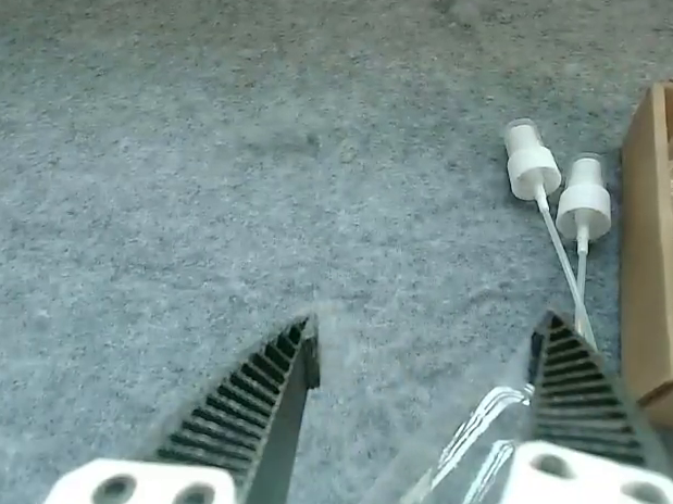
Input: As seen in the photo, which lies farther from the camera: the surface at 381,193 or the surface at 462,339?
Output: the surface at 381,193
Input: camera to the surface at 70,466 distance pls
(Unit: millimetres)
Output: around 189 mm
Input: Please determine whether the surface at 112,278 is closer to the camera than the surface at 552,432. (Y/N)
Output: N
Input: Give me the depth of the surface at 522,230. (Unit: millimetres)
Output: around 237 mm
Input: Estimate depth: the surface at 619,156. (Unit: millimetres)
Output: around 259 mm
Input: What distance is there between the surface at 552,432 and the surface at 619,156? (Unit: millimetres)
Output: around 222 mm
